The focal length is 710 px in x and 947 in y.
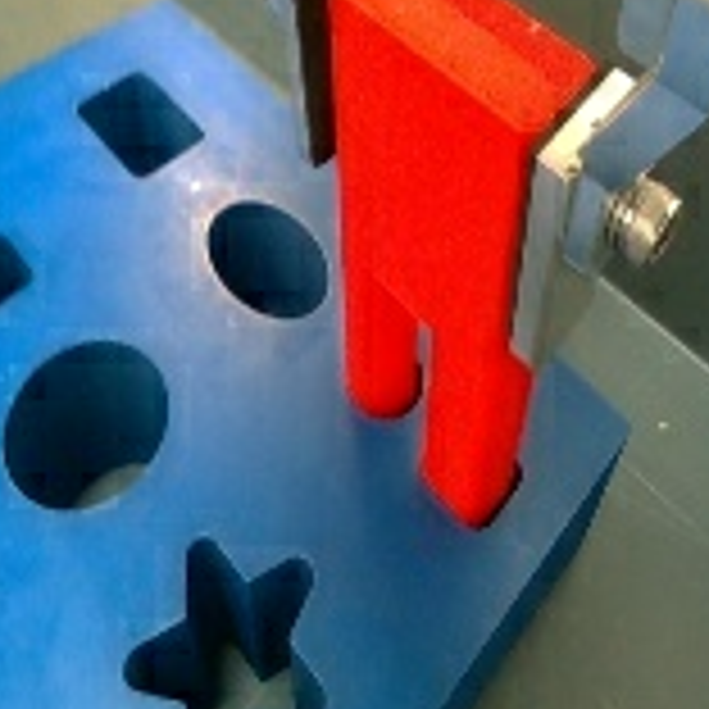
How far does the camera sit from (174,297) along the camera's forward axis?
22.3 cm

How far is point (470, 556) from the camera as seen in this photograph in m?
0.183

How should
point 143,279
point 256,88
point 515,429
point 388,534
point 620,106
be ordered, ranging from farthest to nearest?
point 256,88 → point 143,279 → point 388,534 → point 515,429 → point 620,106

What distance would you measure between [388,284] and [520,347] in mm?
35

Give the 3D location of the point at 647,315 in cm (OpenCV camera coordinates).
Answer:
(12.5, -1.2, 29.4)

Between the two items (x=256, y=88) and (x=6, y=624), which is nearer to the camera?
(x=6, y=624)

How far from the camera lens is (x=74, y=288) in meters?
0.224

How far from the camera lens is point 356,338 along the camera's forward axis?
0.606 feet

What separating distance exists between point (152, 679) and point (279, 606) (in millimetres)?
35

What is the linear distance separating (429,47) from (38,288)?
15.4 centimetres

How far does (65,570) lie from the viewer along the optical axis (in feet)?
0.585

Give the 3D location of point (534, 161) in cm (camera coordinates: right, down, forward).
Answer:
(2.9, -2.3, 11.2)

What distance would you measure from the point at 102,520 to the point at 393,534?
7.5 centimetres

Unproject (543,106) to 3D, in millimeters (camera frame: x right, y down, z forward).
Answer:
(30, -29, 110)

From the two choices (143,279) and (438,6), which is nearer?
(438,6)

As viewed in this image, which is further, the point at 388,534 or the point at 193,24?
the point at 193,24

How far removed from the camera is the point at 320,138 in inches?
5.90

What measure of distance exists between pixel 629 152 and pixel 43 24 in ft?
1.212

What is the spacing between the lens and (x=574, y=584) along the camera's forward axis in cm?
23.5

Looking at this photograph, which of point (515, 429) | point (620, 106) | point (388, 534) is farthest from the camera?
point (388, 534)

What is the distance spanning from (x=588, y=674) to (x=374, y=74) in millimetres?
163

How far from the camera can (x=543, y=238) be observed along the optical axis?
0.115m

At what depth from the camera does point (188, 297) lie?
0.223m
